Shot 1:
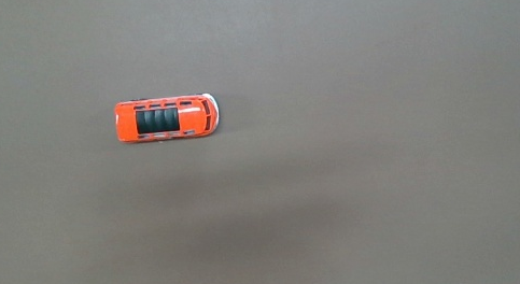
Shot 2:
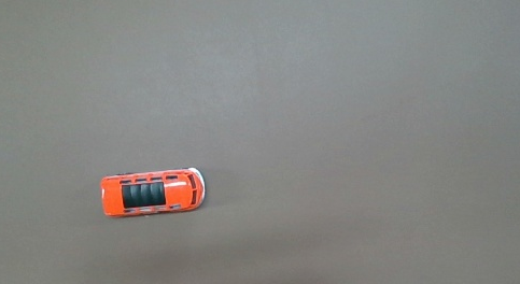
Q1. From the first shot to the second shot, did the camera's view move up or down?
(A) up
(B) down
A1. (A)

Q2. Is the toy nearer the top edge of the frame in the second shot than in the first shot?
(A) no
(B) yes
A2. (A)

